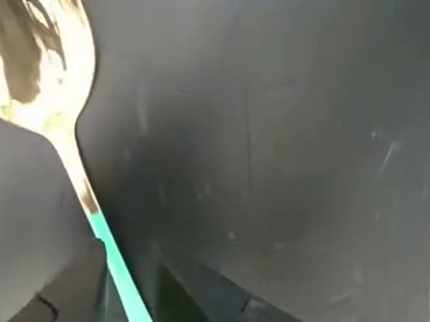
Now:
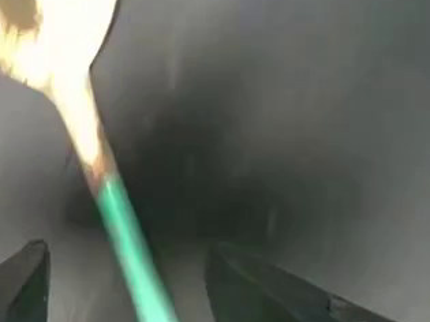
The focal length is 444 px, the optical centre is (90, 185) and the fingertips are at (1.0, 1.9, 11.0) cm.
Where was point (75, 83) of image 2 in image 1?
[67, 131]
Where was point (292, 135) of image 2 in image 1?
[244, 164]
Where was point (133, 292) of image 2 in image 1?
[122, 298]
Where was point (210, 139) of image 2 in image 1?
[179, 168]
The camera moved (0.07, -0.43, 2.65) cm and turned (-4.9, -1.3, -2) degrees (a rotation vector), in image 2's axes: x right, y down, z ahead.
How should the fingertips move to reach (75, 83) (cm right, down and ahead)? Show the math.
Match in image 1: (67, 131)
Lens distortion: small
Corrected for the turn = (67, 131) rotated by (4.9, 1.3, 2) degrees = (79, 91)
Parallax in y = 91 - 83 = 8 px, too small to triangulate
Depth by eye ≈ 11.6 cm
Right of the camera = (x - centre x) · depth / focal length = (75 - 90) · 11.6 / 444 = -0.4 cm
Down from the camera = (y - centre y) · depth / focal length = (83 - 185) · 11.6 / 444 = -2.7 cm
From the fingertips = (right, down, depth) - fingertips = (-0.4, -2.7, 11.6) - (1.0, 1.9, 11.0) = (-1.4, -4.6, 0.6) cm
If I closed now, would that point be between the fingertips? no
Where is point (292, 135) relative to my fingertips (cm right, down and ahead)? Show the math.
Match in image 1: (244, 164)
Lens distortion: small
Corrected for the turn = (244, 164) rotated by (4.9, 1.3, 2) degrees = (258, 131)
Parallax in x = 258 - 292 = -34 px
Pixels from centre = 258 - 90 = 168 px
Depth = (focal length · move right - pixels from centre · move ahead) / parallax = (444 · 0.07 - 168 · 2.65) / (-34) = (31.08 - 445.2) / (-34) = -414.12 / (-34) = 12.2 cm
Right of the camera = (x - centre x) · depth / focal length = (292 - 90) · 12.2 / 444 = 5.6 cm
Down from the camera = (y - centre y) · depth / focal length = (135 - 185) · 12.2 / 444 = -1.4 cm
From the fingertips = (right, down, depth) - fingertips = (5.6, -1.4, 12.2) - (1.0, 1.9, 11.0) = (4.6, -3.3, 1.2) cm
If I closed now, would that point be between the fingertips? no
